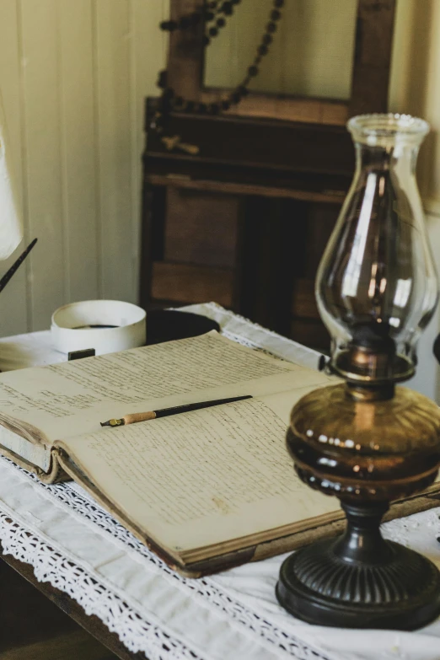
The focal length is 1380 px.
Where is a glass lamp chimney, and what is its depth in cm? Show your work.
Position in the image: (378, 258)
Edge pixels: (368, 384), (389, 116)
Apparent size = √((389 − 368)² + (384 − 116)²) = 269 px
Real size ≈ 22.4 cm
Depth = focal length × real size ÷ apparent size = 1380 × 22.4 ÷ 269 = 114.9 cm
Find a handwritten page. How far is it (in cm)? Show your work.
Position in the image: (202, 473)
Edge pixels: (81, 468), (336, 503)
Apparent size = √((336 − 81)² + (503 − 468)²) = 257 px
Real size ≈ 25.1 cm
Depth = focal length × real size ÷ apparent size = 1380 × 25.1 ÷ 257 = 134.8 cm
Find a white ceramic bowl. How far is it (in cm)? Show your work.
Position in the image: (99, 335)
Edge pixels: (50, 328), (146, 324)
Apparent size = √((146 − 50)² + (328 − 324)²) = 96 px
Real size ≈ 12.4 cm
Depth = focal length × real size ÷ apparent size = 1380 × 12.4 ÷ 96 = 178.2 cm
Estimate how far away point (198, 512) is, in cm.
128.1
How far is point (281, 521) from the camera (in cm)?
127.9
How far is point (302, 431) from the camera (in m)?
1.17
